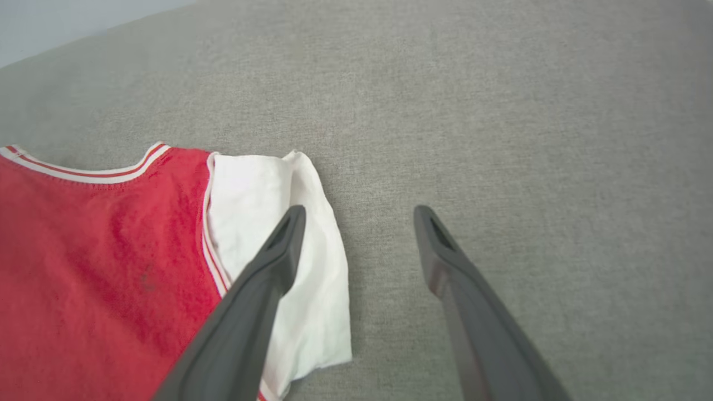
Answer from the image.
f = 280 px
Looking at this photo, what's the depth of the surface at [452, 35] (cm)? approximately 22 cm
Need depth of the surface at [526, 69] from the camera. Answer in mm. approximately 197 mm
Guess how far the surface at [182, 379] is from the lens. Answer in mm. approximately 52 mm
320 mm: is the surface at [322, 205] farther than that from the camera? no
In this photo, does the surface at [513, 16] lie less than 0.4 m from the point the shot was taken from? yes
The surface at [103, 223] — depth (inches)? approximately 8 in
